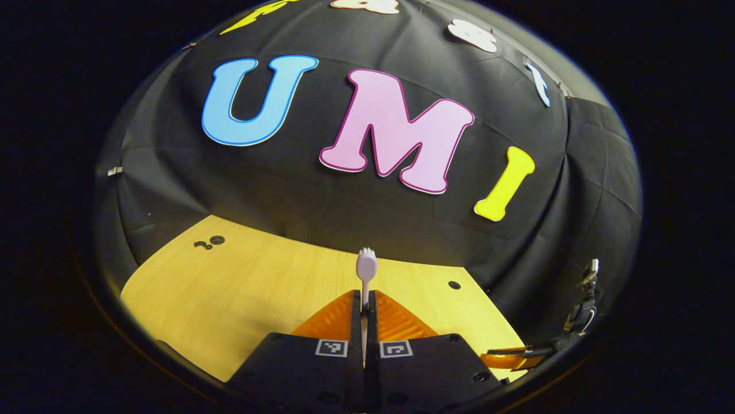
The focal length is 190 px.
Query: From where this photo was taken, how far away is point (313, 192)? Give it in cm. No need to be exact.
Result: Looks like 48 cm.
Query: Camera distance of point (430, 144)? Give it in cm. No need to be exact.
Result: Point (430, 144) sits about 43 cm away.
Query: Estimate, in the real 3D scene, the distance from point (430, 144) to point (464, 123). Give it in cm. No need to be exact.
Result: Estimated: 13 cm.
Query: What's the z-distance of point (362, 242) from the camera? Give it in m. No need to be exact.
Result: Roughly 0.58 m from the viewpoint.
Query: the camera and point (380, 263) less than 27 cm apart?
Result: Nope
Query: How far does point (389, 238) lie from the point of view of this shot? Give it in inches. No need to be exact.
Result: The depth is 23 in.
